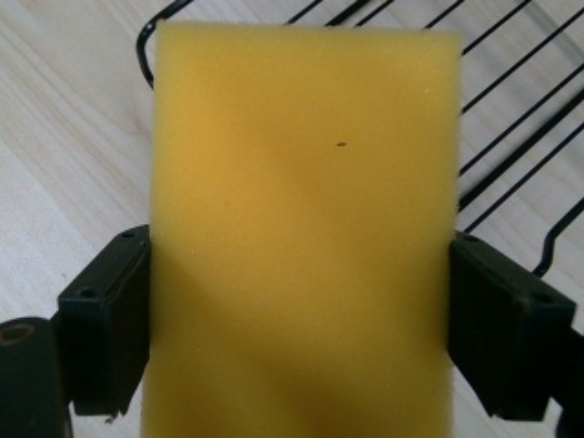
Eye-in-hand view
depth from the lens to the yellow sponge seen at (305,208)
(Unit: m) About 0.075 m from the camera.
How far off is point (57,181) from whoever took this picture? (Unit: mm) It's 167 mm away.
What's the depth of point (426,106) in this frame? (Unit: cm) About 7.7 cm.
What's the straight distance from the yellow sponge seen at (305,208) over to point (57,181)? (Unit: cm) 14.3 cm or so.
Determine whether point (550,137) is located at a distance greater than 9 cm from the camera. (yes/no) Yes
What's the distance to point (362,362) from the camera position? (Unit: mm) It's about 76 mm away.
